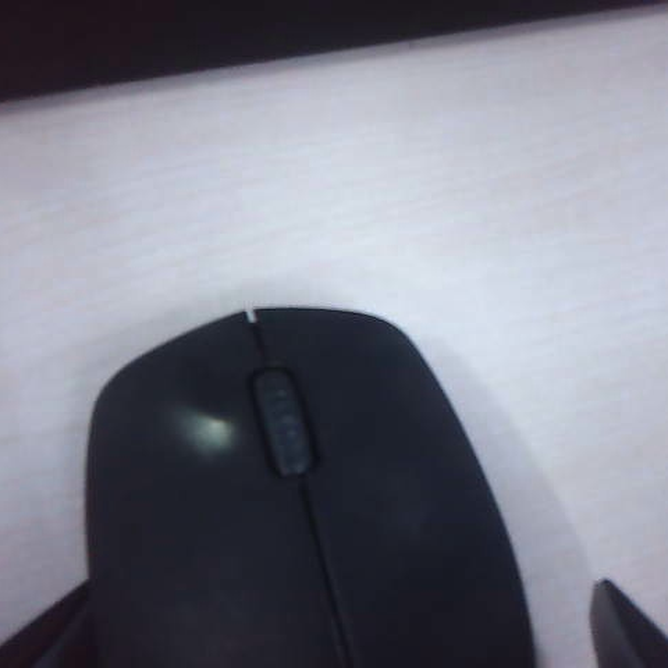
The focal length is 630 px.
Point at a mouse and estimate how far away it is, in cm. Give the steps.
Pixel: (302, 517)
Opposite edges: (86, 487), (489, 487)
Size in pixels = 489 - 86 = 403 px
Physical size ≈ 6.3 cm
Distance = focal length · physical size / size in pixels = 630 · 6.3 / 403 = 9.8 cm
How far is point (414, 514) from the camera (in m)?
0.099
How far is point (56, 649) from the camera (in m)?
0.078
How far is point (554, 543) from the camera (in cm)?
12.9
